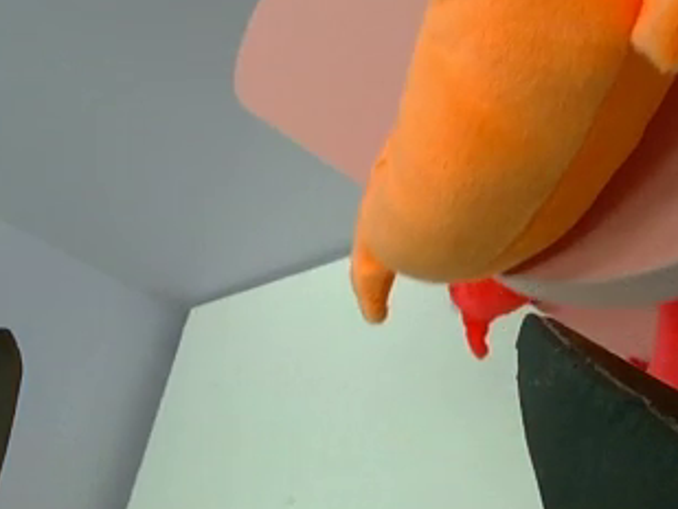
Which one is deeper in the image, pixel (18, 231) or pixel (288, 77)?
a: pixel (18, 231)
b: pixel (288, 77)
a

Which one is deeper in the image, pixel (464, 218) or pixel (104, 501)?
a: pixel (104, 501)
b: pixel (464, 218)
a

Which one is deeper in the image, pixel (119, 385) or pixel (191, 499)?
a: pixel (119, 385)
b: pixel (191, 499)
a

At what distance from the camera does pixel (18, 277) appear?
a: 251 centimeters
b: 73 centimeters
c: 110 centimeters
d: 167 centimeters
c

